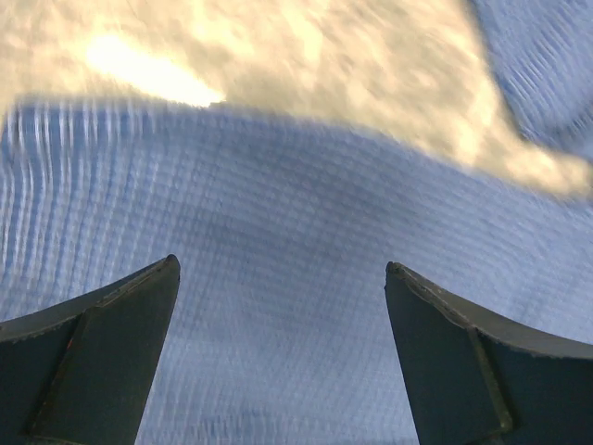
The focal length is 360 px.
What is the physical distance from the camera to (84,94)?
197 millimetres

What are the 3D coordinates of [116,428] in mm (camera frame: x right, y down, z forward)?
(-50, 57, 99)

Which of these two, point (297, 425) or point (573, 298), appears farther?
point (573, 298)

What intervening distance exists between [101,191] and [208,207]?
0.062 m

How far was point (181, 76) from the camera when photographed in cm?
20.4

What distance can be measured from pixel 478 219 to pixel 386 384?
14.8 cm

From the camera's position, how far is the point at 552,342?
70 millimetres

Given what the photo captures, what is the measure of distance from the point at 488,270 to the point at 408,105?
14.6 cm

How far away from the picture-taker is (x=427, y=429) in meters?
0.101

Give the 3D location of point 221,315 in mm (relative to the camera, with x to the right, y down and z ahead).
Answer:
(-50, 62, 247)

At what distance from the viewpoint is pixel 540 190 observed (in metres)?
0.272

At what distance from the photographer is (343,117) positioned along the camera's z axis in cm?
22.8

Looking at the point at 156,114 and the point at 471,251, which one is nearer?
the point at 156,114

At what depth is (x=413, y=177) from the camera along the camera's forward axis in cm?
24.9

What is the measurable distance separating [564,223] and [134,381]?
32.0 centimetres

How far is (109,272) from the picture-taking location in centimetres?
22.5

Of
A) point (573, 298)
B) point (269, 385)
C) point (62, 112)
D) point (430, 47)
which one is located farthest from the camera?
point (573, 298)
